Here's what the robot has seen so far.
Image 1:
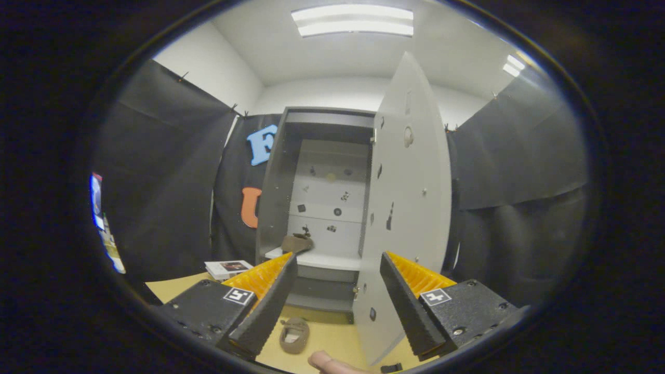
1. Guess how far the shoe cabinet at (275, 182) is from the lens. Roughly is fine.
Approximately 57 cm
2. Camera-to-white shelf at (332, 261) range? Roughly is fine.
Approximately 56 cm
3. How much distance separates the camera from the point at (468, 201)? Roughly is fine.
Approximately 87 cm
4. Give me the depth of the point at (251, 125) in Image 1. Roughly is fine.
Approximately 120 cm
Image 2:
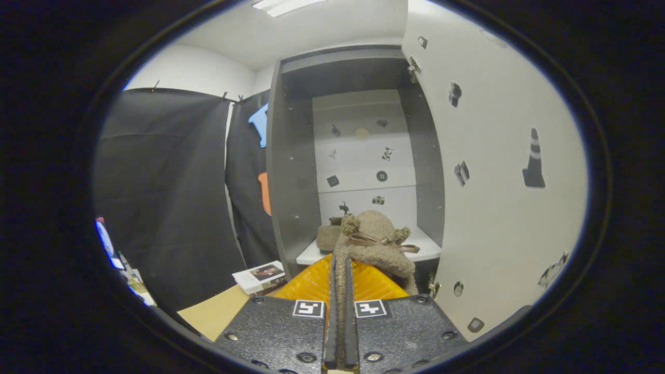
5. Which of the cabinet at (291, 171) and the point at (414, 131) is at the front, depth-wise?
The cabinet at (291, 171)
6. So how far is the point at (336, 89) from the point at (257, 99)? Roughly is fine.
Approximately 82 cm
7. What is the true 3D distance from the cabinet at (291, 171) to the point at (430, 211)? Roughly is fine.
Approximately 38 cm
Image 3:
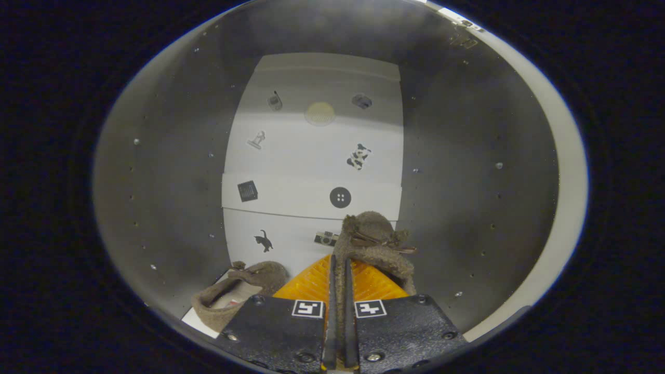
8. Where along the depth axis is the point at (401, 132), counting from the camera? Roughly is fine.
Approximately 30 cm
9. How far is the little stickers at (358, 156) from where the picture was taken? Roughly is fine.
Approximately 30 cm
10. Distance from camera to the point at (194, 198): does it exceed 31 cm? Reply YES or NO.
NO
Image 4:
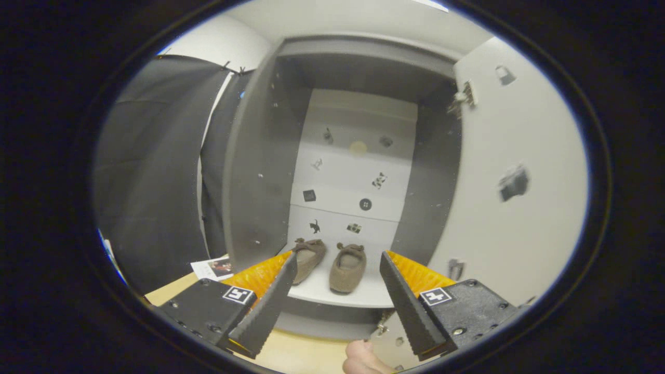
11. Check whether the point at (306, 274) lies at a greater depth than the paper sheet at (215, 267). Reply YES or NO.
NO
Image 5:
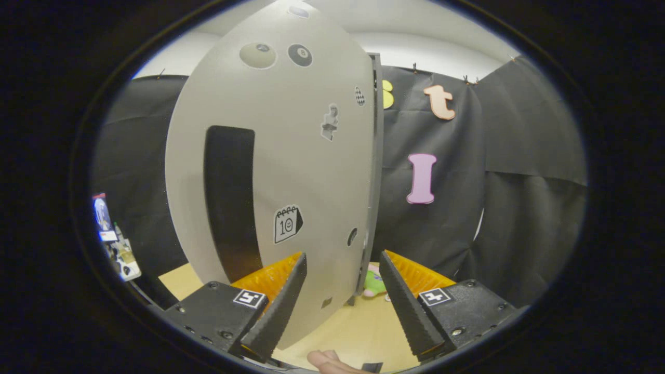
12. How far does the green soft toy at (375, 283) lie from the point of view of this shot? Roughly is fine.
Approximately 56 cm
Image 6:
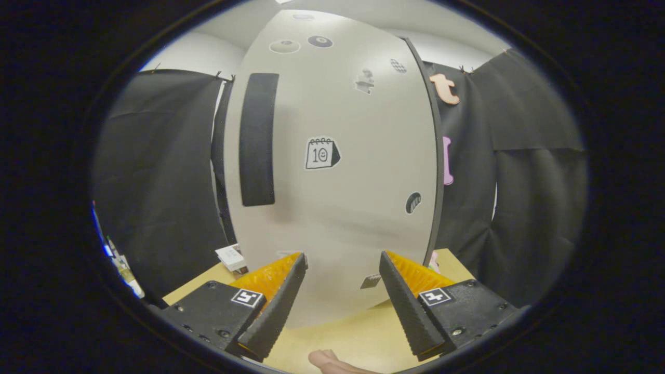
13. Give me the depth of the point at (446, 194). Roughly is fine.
Approximately 82 cm
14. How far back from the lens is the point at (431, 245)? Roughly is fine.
Approximately 33 cm
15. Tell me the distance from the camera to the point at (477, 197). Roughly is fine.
Approximately 77 cm
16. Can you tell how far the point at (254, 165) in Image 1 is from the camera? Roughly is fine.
Approximately 111 cm
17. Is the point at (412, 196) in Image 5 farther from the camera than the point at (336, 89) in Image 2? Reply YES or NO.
YES
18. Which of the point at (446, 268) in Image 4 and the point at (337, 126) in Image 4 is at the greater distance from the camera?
The point at (337, 126) in Image 4
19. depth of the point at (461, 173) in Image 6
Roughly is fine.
Approximately 78 cm
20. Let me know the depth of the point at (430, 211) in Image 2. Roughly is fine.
Approximately 40 cm
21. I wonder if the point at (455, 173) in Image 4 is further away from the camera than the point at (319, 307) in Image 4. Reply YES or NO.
NO
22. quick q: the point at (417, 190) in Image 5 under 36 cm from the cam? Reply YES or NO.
NO
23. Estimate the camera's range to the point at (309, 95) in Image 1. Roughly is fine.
Approximately 152 cm
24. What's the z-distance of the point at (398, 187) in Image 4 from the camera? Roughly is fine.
Approximately 48 cm
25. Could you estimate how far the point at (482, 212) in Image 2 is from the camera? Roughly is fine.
Approximately 15 cm
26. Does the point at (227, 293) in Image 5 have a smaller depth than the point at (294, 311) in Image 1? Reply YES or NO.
YES
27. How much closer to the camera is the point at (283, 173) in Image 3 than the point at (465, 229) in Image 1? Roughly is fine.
59 cm
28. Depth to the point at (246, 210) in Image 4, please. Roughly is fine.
Approximately 27 cm
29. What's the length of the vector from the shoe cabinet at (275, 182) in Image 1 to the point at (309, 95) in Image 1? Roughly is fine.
Approximately 151 cm
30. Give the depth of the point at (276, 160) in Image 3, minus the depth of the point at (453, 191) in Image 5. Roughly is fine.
-52 cm
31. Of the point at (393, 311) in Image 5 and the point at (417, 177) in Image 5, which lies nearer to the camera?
The point at (393, 311) in Image 5
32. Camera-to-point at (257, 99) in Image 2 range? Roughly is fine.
Approximately 98 cm
